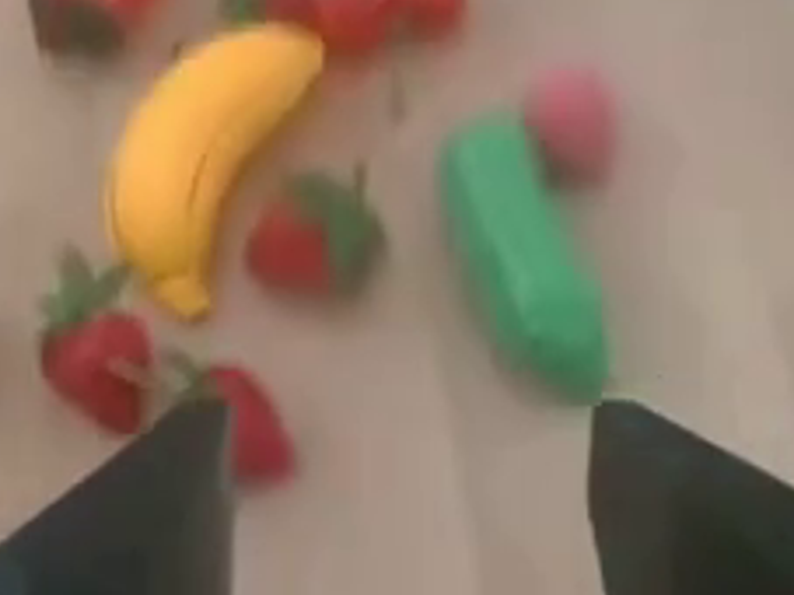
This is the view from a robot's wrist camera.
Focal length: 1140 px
### how wide would u say the green-capped strawberry near (316, 232) is
In centimeters, please.
approx. 3.8 centimeters

### What's the 3D distance the banana near (225, 92) to the green-capped strawberry near (316, 232) in centimeters?
approx. 5.6 centimeters

